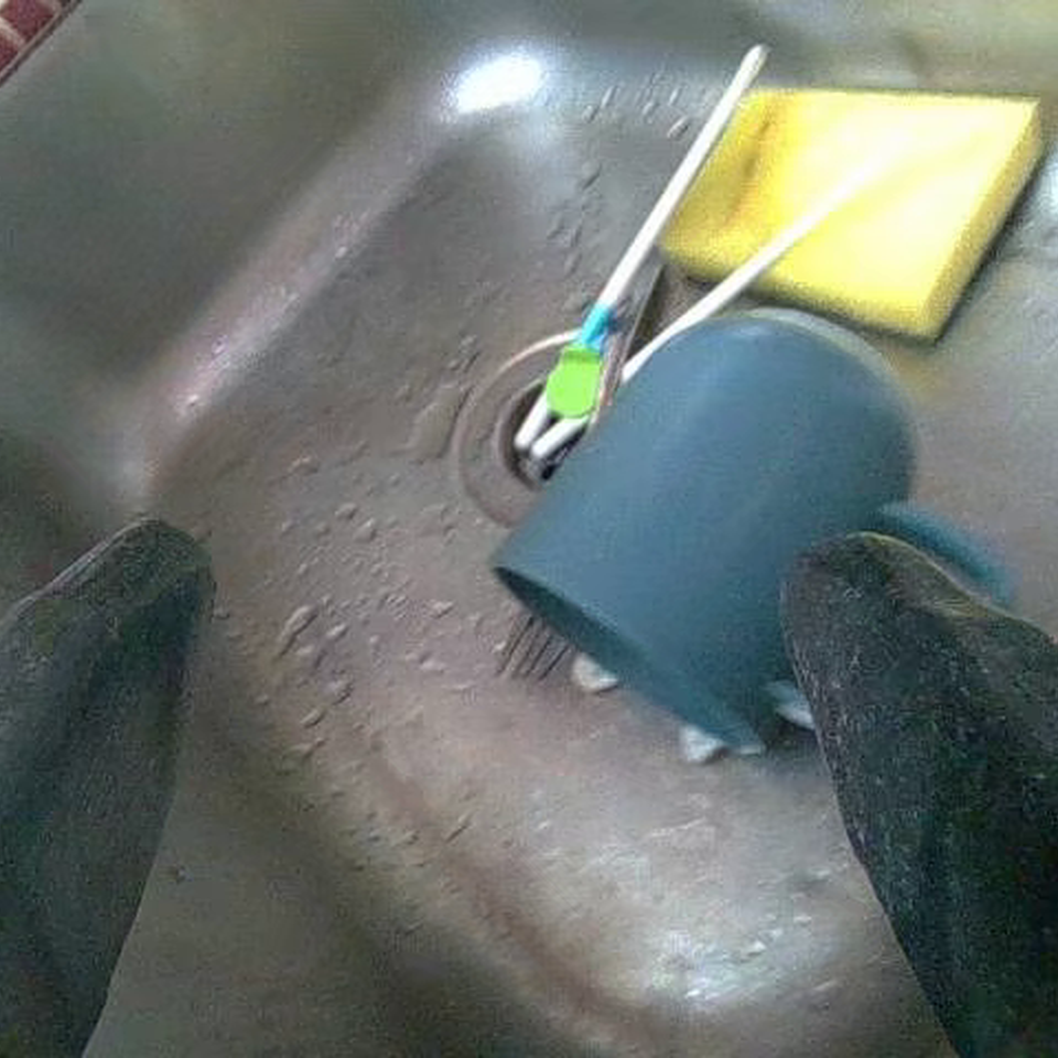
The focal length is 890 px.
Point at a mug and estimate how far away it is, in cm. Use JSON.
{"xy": [761, 441], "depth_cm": 18.4}
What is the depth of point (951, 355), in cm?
25.0
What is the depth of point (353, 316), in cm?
38.4
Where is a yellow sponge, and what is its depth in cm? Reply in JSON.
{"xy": [889, 263], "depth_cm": 24.7}
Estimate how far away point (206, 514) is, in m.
0.370
